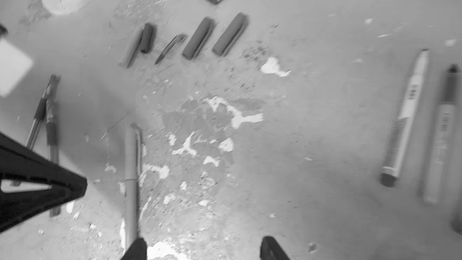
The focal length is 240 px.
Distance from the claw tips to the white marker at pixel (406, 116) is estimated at 21.4 cm.
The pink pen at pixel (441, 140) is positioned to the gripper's right.
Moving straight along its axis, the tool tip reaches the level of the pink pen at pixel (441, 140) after 10.1 cm.
